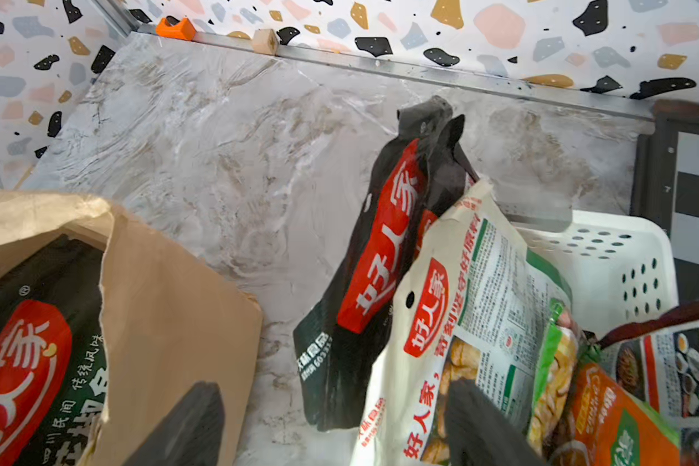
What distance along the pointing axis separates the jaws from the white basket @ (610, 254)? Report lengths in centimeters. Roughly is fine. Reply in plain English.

Along the tool axis, the white basket @ (610, 254) sits beyond the tool tip by 21 cm.

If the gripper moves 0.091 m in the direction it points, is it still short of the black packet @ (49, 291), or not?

Yes

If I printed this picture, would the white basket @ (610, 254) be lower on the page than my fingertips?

No.

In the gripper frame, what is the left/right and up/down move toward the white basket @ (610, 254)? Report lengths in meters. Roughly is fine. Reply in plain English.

Aligning the claw with the white basket @ (610, 254) in the tool frame takes 0.24 m to the right and 0.11 m down.

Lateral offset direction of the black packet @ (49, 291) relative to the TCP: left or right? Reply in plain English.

With the gripper as reference, the black packet @ (49, 291) sits to the left.

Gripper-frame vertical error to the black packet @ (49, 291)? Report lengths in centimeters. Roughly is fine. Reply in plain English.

For the arm to point straight at the black packet @ (49, 291), its up/down shift in the gripper's own frame is 8 cm down.

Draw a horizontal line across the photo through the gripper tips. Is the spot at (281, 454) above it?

No.

